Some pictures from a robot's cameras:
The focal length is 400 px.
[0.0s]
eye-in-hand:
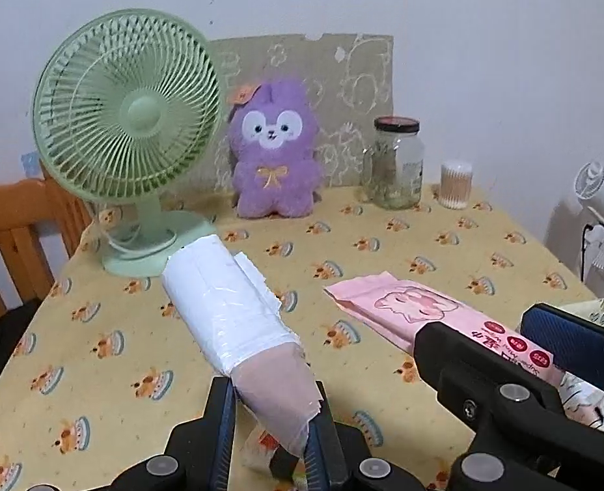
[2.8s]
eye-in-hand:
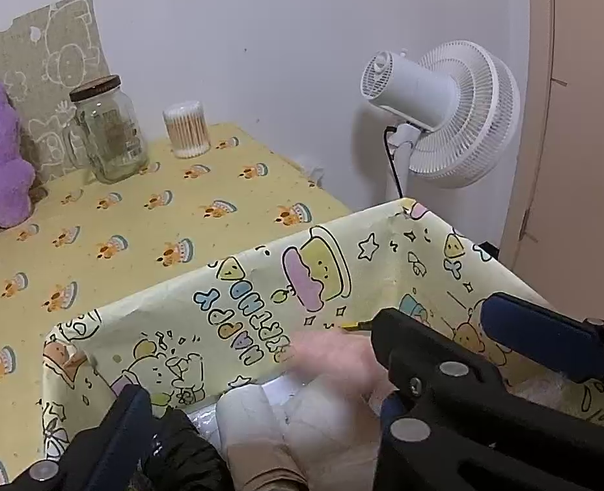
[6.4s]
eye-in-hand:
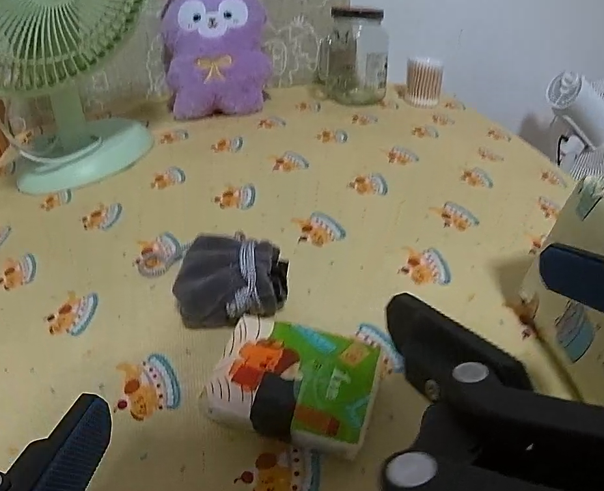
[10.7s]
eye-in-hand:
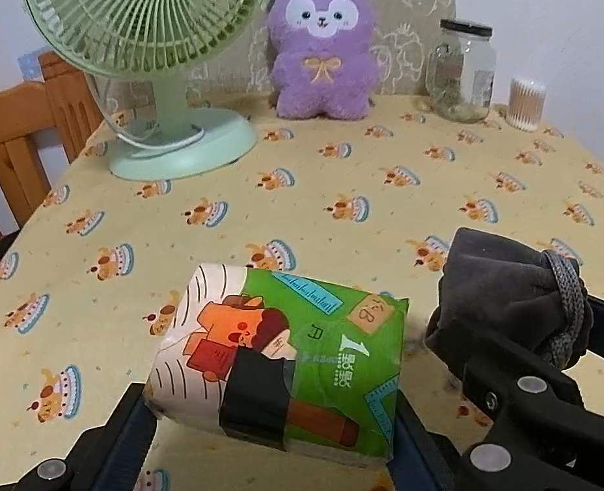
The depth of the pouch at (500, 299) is 113 millimetres.
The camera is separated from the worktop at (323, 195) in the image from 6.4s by 334 millimetres.
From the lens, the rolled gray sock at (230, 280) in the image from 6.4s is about 200 millimetres away.
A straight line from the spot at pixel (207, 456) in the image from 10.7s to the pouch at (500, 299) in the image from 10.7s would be 141 millimetres long.
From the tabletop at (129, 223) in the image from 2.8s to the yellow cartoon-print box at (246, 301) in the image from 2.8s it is 281 millimetres.
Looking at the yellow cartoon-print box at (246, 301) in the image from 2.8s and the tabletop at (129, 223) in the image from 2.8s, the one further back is the tabletop.
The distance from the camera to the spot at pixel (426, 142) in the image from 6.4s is 437 millimetres.
